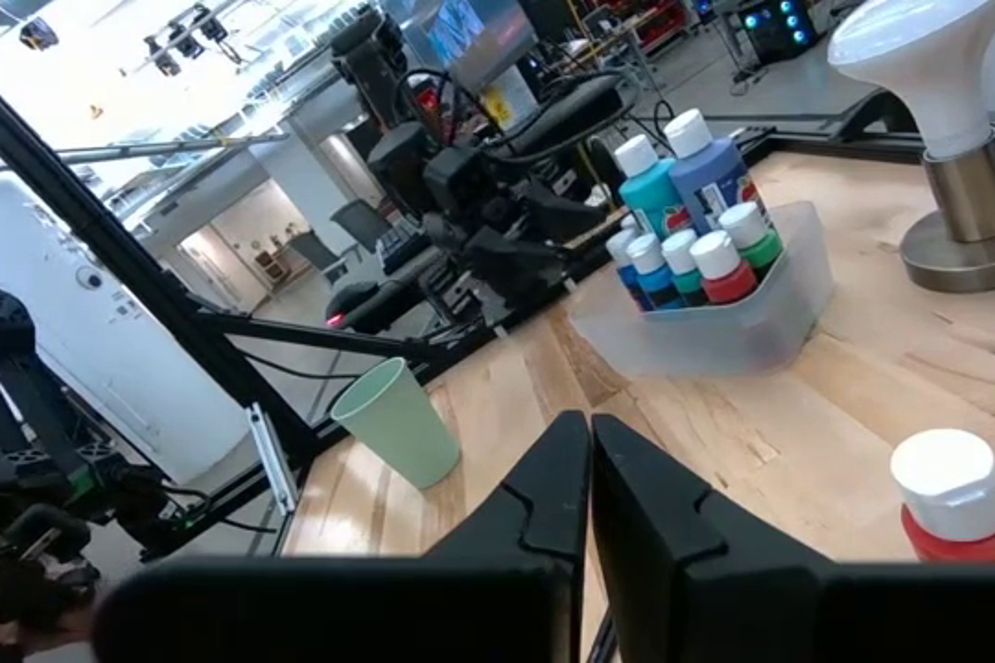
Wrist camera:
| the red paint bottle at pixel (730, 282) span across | 2.8 centimeters |
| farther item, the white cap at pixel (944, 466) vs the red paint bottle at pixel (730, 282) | The red paint bottle |
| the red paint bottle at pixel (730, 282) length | 4.8 centimeters |
